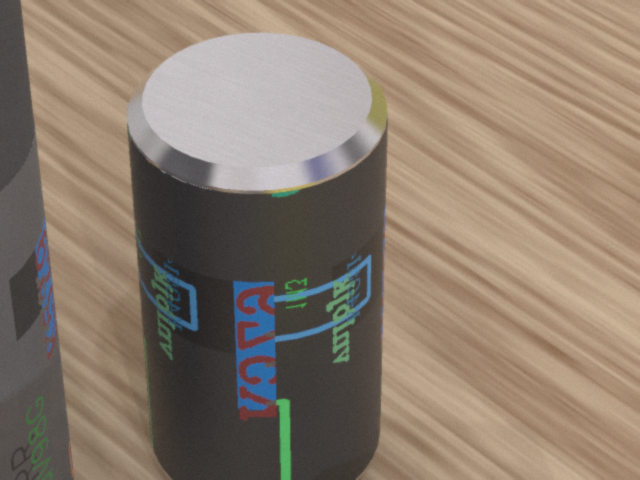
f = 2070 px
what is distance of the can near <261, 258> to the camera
51.2 cm
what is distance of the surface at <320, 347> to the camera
53.7 cm
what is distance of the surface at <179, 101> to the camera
52.0 cm
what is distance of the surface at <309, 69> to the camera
53.1 cm
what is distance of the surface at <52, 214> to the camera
68.0 cm
